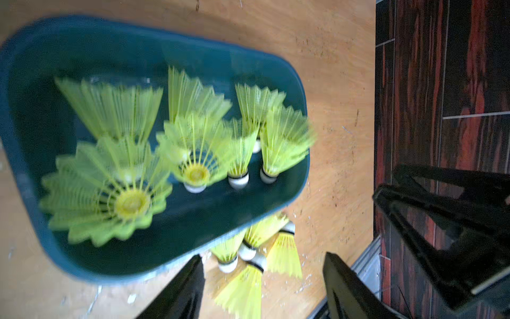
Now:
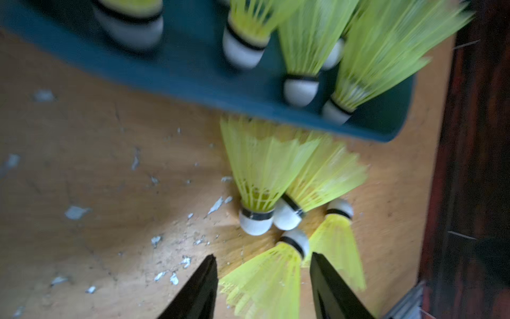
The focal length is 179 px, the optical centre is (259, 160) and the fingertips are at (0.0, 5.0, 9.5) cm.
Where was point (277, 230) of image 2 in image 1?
[244, 260]
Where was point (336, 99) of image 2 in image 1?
[265, 171]
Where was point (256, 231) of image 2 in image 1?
[230, 270]
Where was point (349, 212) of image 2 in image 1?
[292, 228]
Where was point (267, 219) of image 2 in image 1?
[232, 262]
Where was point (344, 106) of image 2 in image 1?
[271, 174]
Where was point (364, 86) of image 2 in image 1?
[277, 166]
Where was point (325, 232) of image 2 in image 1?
[276, 247]
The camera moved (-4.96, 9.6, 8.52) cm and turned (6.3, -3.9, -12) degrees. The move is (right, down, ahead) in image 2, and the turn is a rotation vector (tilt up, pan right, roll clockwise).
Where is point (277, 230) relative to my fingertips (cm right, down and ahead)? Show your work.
In image 1: (244, 260)
Lens distortion: small, but non-square pixels can throw off triangulation
Estimated depth ≈ 16.8 cm
Right of the camera ≈ 1.8 cm
Down from the camera ≈ 6.2 cm
Offset = (right, down, depth) - fingertips = (1.8, 6.2, 16.8) - (0.0, 5.0, 9.5) = (1.8, 1.2, 7.3) cm
Between the fingers? no
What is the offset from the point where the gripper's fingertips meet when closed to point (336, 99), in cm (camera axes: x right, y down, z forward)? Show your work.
In image 1: (265, 171)
Lens distortion: small
Corrected for the turn = (265, 171) rotated by (-6.3, 3.9, 12) degrees = (273, 193)
Shift in y = 193 - 99 = 94 px
Pixels from centre = 193 - 160 = 33 px
Depth = (focal length × move down - pixels from centre × move ahead) / shift = (179 × 9.6 - 33 × 8.52) / 94 = (1718.4 - 281.16) / 94 = 1437.24 / 94 = 15.3 cm
Right of the camera ≈ 6.7 cm
Down from the camera ≈ -4.9 cm
Offset = (right, down, depth) - fingertips = (6.7, -4.9, 15.3) - (0.0, 5.0, 9.5) = (6.7, -9.9, 5.8) cm
Between the fingers? no
